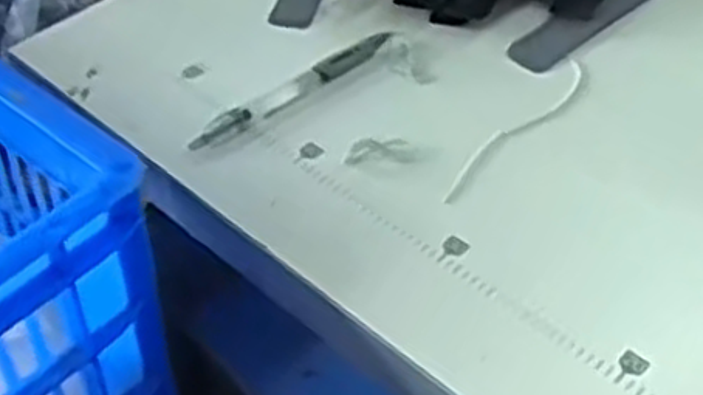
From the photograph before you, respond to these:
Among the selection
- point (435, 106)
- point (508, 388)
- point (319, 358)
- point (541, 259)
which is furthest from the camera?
point (319, 358)

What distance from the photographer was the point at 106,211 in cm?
49.6

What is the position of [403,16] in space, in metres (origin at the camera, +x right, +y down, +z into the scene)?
(0.032, -0.111, 0.660)

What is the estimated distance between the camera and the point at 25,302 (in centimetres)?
48.8

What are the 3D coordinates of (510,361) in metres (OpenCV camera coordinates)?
(0.069, 0.071, 0.475)

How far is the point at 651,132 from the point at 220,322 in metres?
0.43

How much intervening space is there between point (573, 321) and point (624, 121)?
0.15 m

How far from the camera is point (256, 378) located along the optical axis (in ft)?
2.86

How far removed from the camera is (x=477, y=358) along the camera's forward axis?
1.557 ft

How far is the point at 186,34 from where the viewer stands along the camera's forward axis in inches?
25.65

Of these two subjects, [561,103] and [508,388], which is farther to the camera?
[561,103]

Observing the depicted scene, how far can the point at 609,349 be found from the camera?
18.92 inches

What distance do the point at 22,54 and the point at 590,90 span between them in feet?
1.11

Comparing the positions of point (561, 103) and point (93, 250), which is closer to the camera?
point (93, 250)

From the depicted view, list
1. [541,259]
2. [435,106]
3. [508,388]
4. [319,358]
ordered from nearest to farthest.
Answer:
[508,388] < [541,259] < [435,106] < [319,358]

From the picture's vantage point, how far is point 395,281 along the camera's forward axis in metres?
0.50

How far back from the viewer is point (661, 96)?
60.3 centimetres

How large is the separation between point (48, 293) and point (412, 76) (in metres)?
0.24

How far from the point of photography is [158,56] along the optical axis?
25.05 inches

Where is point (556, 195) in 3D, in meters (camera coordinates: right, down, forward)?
(0.104, -0.001, 0.551)

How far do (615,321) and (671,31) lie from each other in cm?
22.9

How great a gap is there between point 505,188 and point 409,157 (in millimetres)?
52
